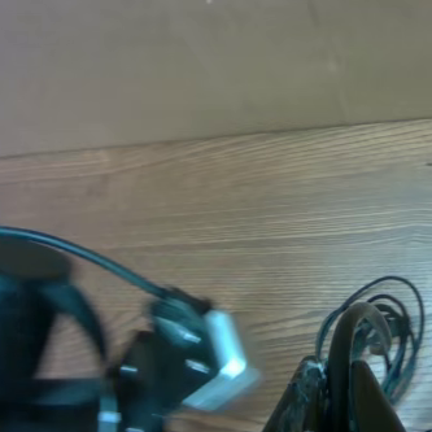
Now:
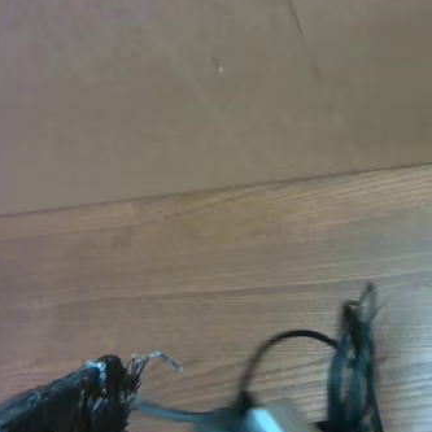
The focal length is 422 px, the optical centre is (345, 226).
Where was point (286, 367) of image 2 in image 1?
[272, 320]
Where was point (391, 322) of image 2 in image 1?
[380, 277]
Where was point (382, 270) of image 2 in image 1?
[371, 225]
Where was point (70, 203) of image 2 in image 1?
[39, 149]
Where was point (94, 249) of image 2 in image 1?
[66, 199]
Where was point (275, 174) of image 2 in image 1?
[262, 124]
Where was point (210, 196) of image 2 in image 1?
[192, 146]
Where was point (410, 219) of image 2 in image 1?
[402, 174]
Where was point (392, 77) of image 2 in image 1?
[392, 19]
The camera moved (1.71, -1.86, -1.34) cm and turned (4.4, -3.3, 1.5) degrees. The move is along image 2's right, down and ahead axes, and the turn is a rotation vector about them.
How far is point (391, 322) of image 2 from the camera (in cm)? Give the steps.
Match in image 1: (380, 277)
Lens distortion: small
Corrected for the turn = (380, 277) rotated by (-4.4, 3.3, -1.5) degrees = (407, 309)
Disparity in x = 407 - 391 = 16 px
Pixels from centre = 407 - 345 = 62 px
Depth = (focal length · move right - pixels from centre · move ahead) / disparity = (422 · 1.71 - 62 · (-1.34)) / 16 = (721.62 - (-83.08)) / 16 = 804.7 / 16 = 50.3 cm
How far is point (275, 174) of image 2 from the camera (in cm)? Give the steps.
Match in image 1: (262, 124)
Lens distortion: small
Corrected for the turn = (262, 124) rotated by (-4.4, 3.3, -1.5) degrees = (286, 160)
Disparity in y = 160 - 174 = -14 px
Pixels from centre = 160 - 226 = -66 px
Depth = (focal length · move down - pixels from centre · move ahead) / disparity = (422 · (-1.86) - (-66) · (-1.34)) / (-14) = (-784.92 - 88.44) / (-14) = -873.36 / (-14) = 62.4 cm
